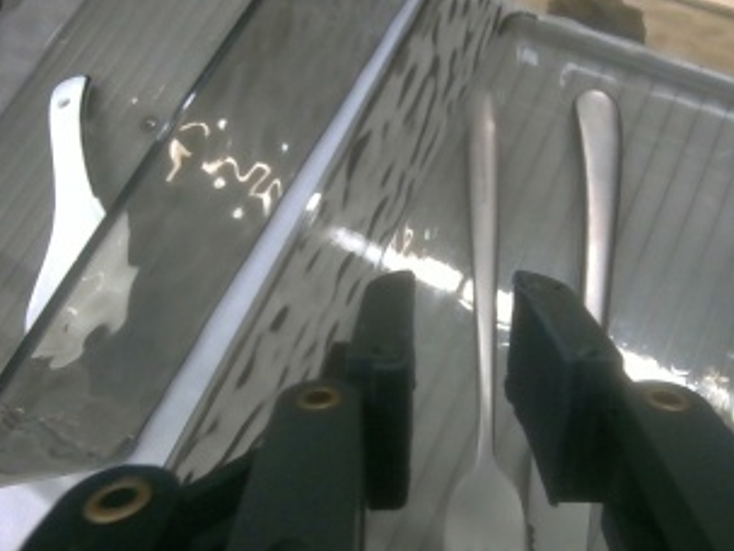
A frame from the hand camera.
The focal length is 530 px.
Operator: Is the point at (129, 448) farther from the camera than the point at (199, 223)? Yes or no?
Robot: Yes
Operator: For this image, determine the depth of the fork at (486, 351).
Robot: 19.1 cm
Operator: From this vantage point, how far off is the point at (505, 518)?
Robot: 17.4 cm
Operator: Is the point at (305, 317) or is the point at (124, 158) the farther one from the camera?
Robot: The point at (124, 158)
